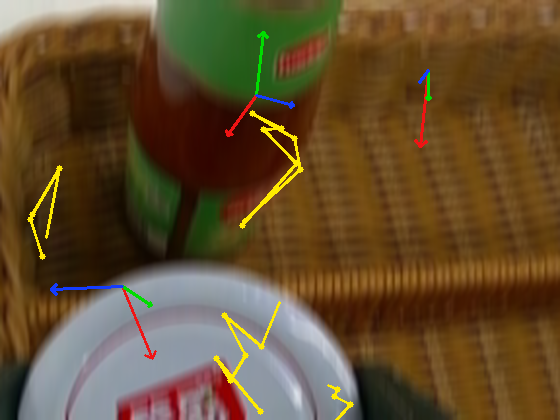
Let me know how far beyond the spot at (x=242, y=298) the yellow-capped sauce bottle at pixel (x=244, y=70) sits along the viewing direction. 3.8 cm behind.
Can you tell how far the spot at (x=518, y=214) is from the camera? 33.1 cm, roughly.
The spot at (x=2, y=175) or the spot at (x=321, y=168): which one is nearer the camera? The spot at (x=2, y=175) is the nearer one.
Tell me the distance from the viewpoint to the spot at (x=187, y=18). Estimated at 16.5 cm.
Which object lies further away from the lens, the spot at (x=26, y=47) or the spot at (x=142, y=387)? The spot at (x=26, y=47), it's more distant.
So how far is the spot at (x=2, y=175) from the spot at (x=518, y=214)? Estimated: 21.1 cm.
